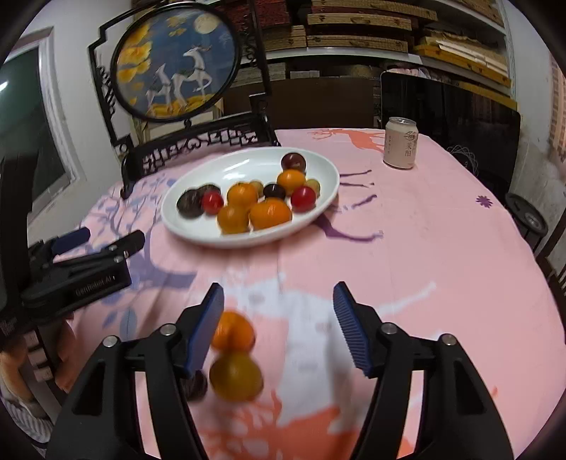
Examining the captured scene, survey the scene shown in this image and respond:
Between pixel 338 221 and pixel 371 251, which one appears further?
pixel 338 221

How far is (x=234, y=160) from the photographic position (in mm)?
388

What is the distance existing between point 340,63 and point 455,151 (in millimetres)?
772

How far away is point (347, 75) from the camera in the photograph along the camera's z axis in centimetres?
90.8

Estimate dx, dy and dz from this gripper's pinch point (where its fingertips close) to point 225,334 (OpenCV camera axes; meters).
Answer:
(-0.041, 0.039, 0.012)

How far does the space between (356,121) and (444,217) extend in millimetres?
943

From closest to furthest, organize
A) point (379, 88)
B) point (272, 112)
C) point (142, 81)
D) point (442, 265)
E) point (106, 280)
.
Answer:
1. point (106, 280)
2. point (442, 265)
3. point (142, 81)
4. point (379, 88)
5. point (272, 112)

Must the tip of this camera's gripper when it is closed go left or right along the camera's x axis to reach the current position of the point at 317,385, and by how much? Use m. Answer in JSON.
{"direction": "right", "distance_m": 0.026}

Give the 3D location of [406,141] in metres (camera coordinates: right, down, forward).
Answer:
(0.223, -0.158, 0.312)

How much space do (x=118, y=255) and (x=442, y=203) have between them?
14.94 inches

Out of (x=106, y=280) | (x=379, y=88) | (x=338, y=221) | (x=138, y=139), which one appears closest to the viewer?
(x=106, y=280)

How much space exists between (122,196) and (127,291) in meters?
0.308

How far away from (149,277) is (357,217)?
0.871ft

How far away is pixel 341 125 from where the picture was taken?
1013mm

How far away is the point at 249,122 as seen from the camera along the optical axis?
46.1cm

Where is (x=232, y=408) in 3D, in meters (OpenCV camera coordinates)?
(-0.034, 0.129, 0.117)

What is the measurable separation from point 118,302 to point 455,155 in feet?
4.505

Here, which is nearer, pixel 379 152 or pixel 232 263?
pixel 232 263

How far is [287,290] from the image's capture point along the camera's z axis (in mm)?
195

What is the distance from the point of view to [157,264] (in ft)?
0.777

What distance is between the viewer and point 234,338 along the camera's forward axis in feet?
0.466

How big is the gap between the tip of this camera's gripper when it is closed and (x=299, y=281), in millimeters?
74

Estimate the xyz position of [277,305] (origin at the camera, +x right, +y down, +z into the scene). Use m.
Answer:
(-0.002, 0.066, 0.184)

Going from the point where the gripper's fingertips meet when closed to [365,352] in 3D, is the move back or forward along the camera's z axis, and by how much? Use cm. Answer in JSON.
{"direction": "back", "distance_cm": 6.2}

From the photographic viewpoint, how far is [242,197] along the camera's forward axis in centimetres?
26.2

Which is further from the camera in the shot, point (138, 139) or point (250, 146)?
point (138, 139)

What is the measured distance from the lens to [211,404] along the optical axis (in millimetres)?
119
